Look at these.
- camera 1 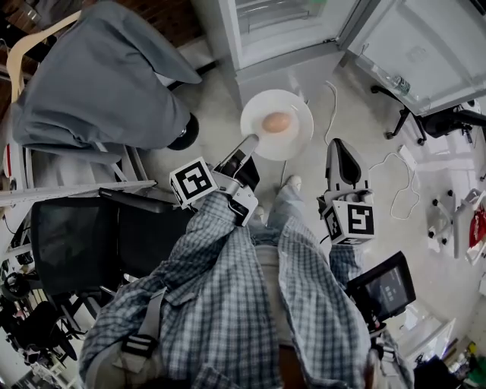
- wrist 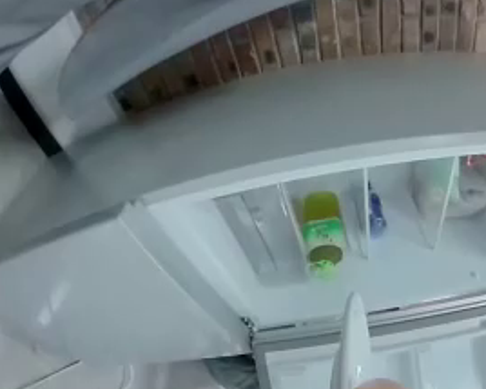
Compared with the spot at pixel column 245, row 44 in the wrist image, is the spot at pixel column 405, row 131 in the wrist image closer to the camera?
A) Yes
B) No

A

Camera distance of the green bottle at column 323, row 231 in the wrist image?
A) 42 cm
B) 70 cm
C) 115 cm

B

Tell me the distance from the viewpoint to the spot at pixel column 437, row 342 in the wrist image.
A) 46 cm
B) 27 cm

A

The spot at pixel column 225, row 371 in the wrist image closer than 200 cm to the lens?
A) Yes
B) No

A

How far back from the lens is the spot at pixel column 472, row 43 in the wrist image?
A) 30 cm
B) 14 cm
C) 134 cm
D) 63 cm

D

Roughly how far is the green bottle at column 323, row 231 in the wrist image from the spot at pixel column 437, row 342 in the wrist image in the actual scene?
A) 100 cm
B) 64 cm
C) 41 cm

C

